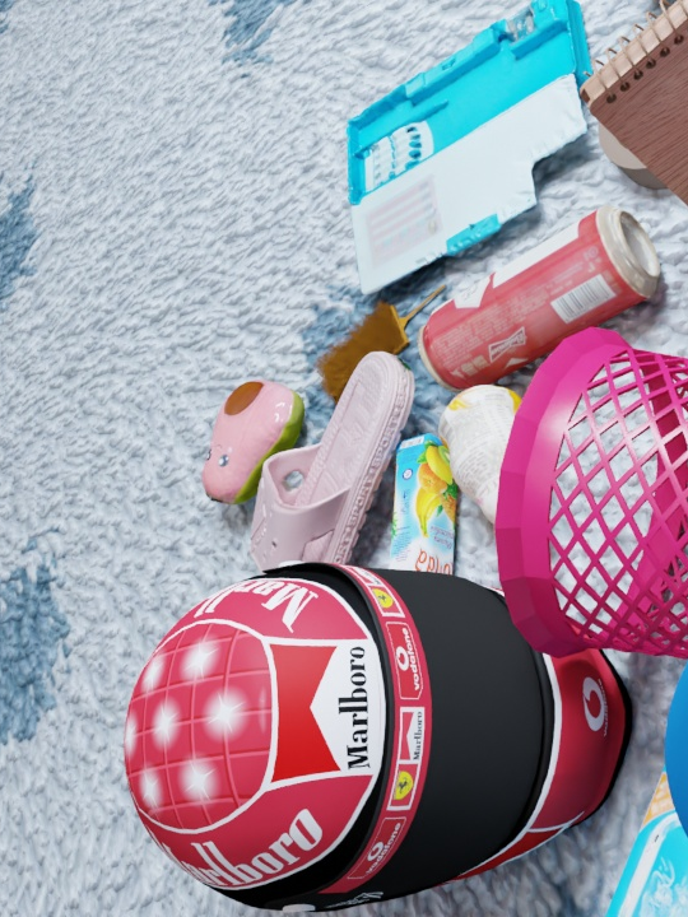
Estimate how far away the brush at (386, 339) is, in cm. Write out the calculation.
Edges: (329, 395), (445, 285)
True span across the view ≈ 12.7 cm
Span in pixels = √((445 − 329)² + (395 − 285)²) = 160 px
Focal length ≈ 1170 px
Depth = focal length × true span ÷ span in pixels = 1170 × 12.7 ÷ 160 = 92.9 cm
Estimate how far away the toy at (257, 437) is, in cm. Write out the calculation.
Edges: (279, 383), (220, 502)
True span across the view ≈ 10.9 cm
Span in pixels = √((279 − 220)² + (502 − 383)²) = 133 px
Depth = focal length × true span ÷ span in pixels = 1170 × 10.9 ÷ 133 = 95.9 cm
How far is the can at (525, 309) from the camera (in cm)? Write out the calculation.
Edges: (424, 361), (650, 238)
True span across the view ≈ 17.6 cm
Span in pixels = √((650 − 424)² + (361 − 238)²) = 257 px
Depth = focal length × true span ÷ span in pixels = 1170 × 17.6 ÷ 257 = 80.1 cm
